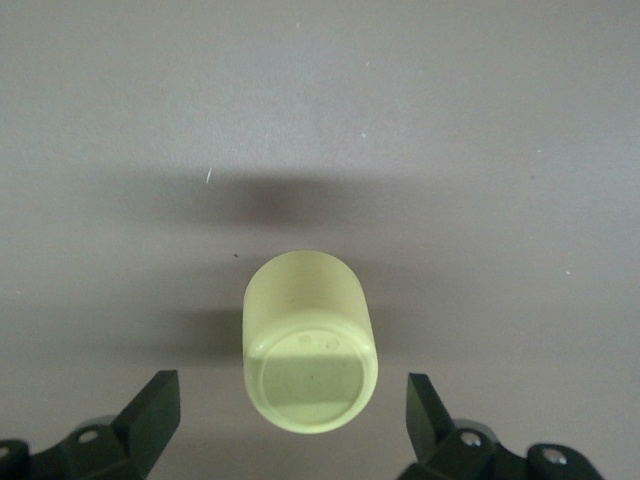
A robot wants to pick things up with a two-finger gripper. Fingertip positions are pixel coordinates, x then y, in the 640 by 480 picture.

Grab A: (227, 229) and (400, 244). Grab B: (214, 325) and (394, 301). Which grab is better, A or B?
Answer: B

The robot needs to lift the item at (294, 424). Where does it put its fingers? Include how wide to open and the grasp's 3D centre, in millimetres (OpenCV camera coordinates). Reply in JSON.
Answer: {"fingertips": [[225, 346], [387, 327]], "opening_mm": 78, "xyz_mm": [-7, 46, 185]}

